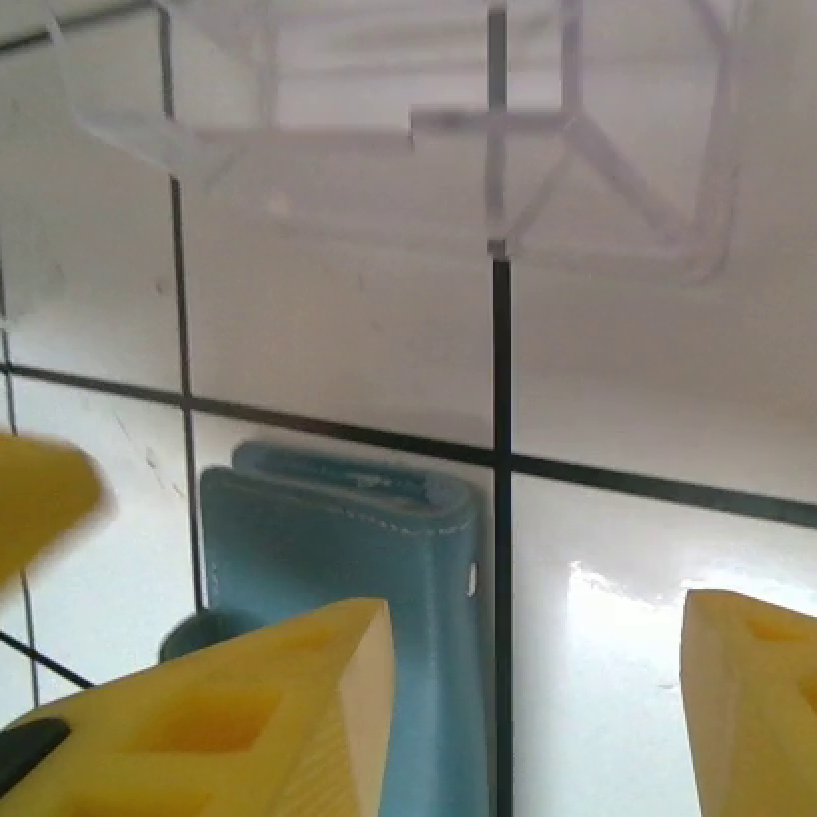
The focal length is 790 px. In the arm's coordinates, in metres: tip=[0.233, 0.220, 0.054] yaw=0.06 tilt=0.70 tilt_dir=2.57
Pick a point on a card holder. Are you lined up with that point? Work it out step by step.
Card holder: pixel (351, 557)
Where the gripper would land if lowered vertically: (688, 534)
Gap right in the image ~ -0.057 m
Gap up in the image ~ -0.009 m
Image right, in the arm's axes = (cos(yaw), sin(yaw)) = (cos(0.06), sin(0.06)) = (0.998, 0.060)
Image up, in the arm's axes = (-sin(yaw), cos(yaw)) = (-0.060, 0.998)
Move = gap right * image right + gap up * image up = -0.057 * (0.998, 0.060) + (-0.009) * (-0.060, 0.998) = (-0.056, -0.012) m
Goal = tip + move = (0.233, 0.220) + (-0.056, -0.012) = (0.177, 0.208) m
Distance to move = sqrt((-0.056)**2 + (-0.012)**2) = 0.057 m
Lined up (within 0.02 m)? 0.057 >= 0.02, so no
